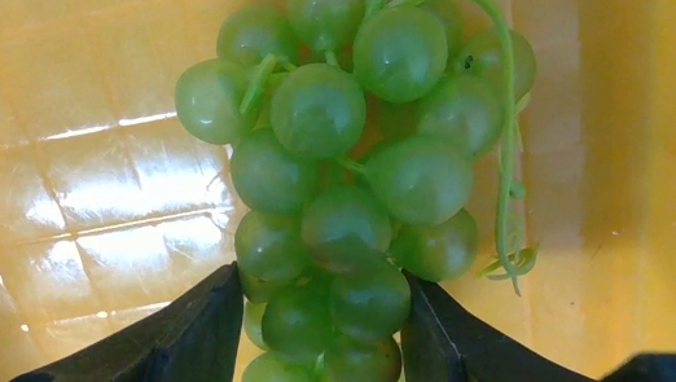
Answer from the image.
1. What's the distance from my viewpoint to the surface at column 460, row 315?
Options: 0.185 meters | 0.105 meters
0.105 meters
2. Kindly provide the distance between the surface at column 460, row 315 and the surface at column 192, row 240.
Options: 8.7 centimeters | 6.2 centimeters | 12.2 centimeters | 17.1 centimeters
8.7 centimeters
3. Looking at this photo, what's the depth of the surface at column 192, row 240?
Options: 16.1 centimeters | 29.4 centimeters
16.1 centimeters
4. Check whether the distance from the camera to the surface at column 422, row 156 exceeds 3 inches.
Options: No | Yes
Yes
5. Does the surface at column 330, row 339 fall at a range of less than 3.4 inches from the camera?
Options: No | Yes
No
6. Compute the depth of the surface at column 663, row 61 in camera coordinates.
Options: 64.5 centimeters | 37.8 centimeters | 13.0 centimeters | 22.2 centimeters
13.0 centimeters
